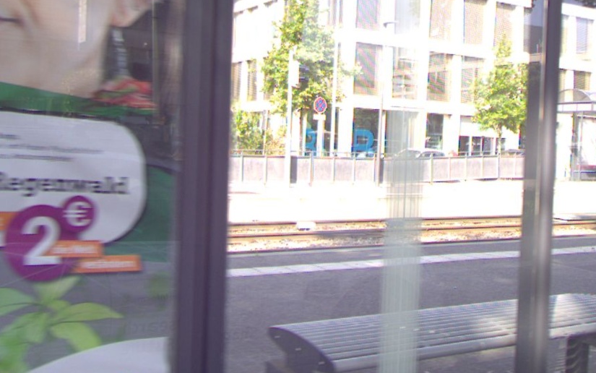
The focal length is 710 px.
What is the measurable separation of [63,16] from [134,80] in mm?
247

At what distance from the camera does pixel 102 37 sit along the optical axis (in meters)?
1.89

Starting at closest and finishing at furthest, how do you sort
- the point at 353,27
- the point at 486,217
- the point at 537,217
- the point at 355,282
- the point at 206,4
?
the point at 206,4 < the point at 537,217 < the point at 355,282 < the point at 486,217 < the point at 353,27

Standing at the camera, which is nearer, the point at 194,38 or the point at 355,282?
the point at 194,38

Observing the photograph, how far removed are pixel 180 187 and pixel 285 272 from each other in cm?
402

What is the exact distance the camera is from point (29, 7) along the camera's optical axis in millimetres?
1807

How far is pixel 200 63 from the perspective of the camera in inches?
77.5

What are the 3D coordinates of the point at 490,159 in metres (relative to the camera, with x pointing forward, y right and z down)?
(23.27, 6.31, -0.87)

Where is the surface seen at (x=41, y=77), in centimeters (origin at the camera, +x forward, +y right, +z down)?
(184, -66, -27)

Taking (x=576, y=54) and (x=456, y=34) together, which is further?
(x=576, y=54)

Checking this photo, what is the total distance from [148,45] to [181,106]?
0.60ft

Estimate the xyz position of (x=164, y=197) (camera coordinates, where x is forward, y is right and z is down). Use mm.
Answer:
(1979, -370, 30)

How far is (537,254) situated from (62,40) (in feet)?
6.06

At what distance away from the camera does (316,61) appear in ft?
103

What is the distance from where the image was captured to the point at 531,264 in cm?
269

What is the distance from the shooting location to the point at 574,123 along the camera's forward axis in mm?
24993

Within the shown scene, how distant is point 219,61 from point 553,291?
4.29m

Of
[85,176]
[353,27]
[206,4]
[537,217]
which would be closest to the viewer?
[85,176]

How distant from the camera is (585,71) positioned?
52186 millimetres

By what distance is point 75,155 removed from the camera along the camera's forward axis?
6.16ft

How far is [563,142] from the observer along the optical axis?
24.9m

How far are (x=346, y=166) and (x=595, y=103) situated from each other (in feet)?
29.1
